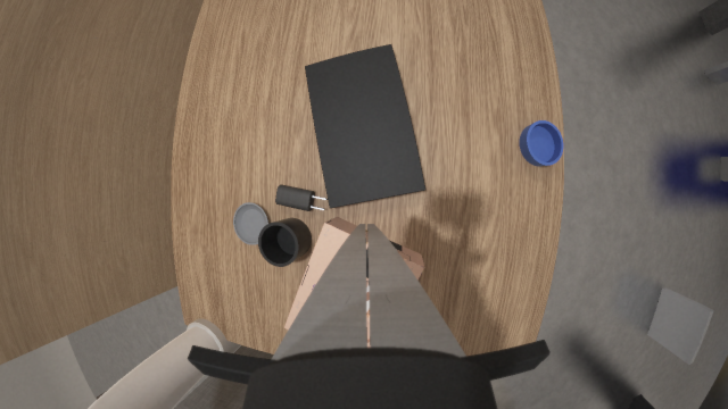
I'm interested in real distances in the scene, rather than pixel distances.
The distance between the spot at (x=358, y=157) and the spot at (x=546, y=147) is 23.8 centimetres.
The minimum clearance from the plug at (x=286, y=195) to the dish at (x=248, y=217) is 2.3 centimetres.
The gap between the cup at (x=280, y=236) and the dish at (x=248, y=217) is 0.7 centimetres.
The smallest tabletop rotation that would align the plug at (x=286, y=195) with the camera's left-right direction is 11°.
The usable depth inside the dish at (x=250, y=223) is 0.7 centimetres.
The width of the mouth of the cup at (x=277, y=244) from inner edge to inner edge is 4.5 centimetres.
